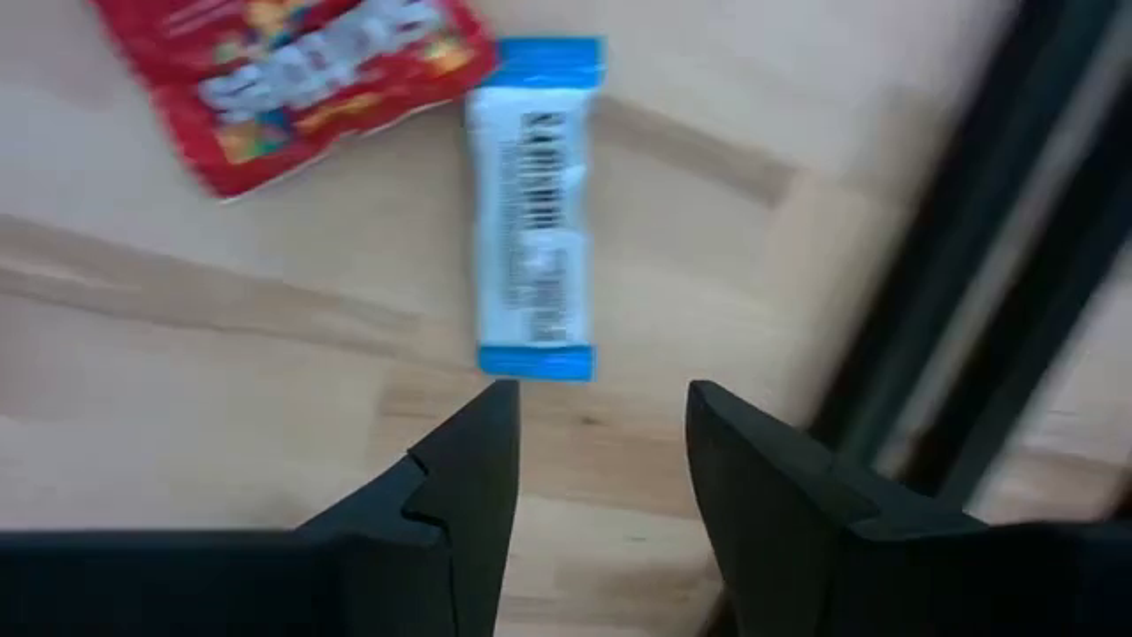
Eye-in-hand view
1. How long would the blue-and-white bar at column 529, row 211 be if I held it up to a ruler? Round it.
10 cm
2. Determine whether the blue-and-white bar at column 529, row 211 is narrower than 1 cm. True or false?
false
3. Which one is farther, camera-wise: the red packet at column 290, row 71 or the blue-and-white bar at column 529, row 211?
the blue-and-white bar
